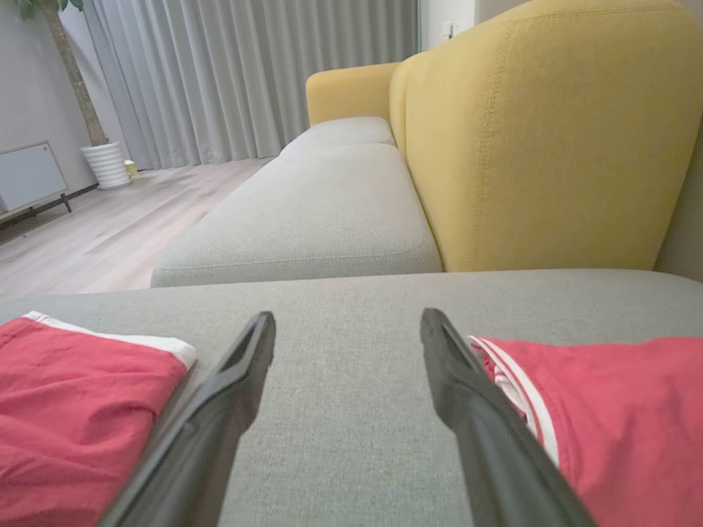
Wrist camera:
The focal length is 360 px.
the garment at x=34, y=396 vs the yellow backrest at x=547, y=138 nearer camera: The garment.
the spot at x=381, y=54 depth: 341.5 cm.
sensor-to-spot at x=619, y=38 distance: 43.8 cm.
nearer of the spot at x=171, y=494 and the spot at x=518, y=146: The spot at x=171, y=494.
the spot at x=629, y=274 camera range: 45.5 cm.
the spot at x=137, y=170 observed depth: 353.7 cm.
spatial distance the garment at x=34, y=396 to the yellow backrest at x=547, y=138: 59.0 cm.
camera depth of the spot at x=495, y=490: 5.9 cm.
